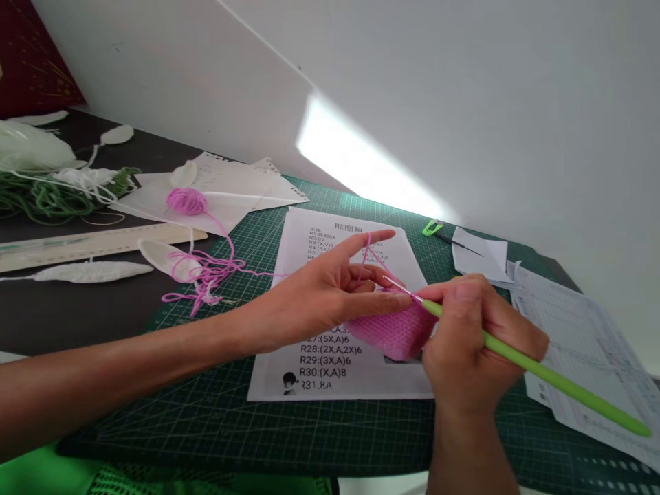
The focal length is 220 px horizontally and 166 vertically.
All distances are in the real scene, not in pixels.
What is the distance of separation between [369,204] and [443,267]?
0.195m

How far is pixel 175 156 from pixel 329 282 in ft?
1.262

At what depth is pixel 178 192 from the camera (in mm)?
237

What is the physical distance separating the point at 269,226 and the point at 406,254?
21.3 centimetres

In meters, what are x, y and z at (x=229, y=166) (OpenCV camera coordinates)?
(-0.169, -0.182, 0.355)

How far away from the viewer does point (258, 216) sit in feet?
0.990

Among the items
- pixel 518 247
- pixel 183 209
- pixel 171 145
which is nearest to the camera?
pixel 183 209

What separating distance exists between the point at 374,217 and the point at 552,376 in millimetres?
323

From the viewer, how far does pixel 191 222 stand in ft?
0.823

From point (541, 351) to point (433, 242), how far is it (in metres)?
0.296

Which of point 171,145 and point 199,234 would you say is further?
point 171,145

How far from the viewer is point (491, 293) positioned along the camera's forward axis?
135mm

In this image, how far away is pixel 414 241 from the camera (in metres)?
0.382

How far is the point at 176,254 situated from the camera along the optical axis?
0.708ft

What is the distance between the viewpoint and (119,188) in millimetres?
236

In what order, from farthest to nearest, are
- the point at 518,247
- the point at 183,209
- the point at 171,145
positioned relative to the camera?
the point at 518,247, the point at 171,145, the point at 183,209

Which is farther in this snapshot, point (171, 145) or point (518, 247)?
point (518, 247)

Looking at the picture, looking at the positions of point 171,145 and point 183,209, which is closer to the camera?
point 183,209

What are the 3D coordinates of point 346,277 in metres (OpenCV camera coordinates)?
(0.013, 0.031, 0.170)

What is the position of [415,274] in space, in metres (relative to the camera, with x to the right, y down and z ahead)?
(0.122, 0.050, 0.318)

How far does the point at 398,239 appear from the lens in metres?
0.367

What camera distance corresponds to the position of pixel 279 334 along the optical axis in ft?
0.374

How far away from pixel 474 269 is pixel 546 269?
0.222 meters
